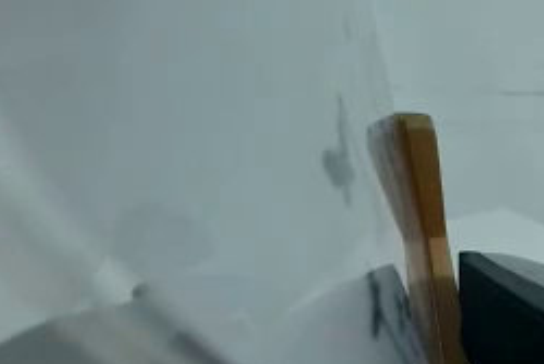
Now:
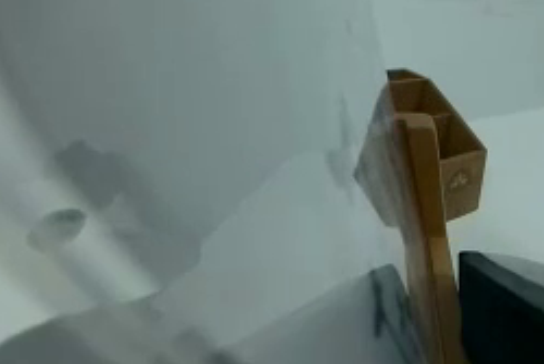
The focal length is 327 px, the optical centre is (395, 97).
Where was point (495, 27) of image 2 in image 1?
[464, 145]
